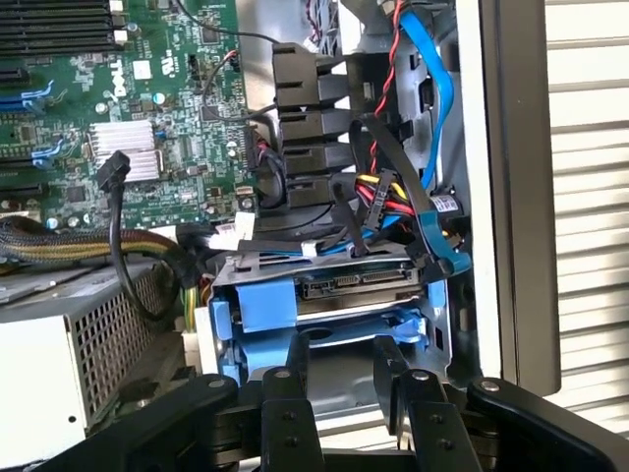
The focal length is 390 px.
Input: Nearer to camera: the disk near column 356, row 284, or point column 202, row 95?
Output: I'd say the disk near column 356, row 284.
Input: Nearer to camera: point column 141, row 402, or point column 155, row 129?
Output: I'd say point column 141, row 402.
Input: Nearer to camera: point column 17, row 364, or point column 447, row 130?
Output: I'd say point column 17, row 364.
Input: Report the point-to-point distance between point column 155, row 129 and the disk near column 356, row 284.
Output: I'd say 208 millimetres.
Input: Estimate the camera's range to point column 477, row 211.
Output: Depth: 179 millimetres.
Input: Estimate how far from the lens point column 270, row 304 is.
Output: 183 millimetres.
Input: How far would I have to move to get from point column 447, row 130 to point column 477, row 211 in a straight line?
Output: Roughly 54 millimetres.
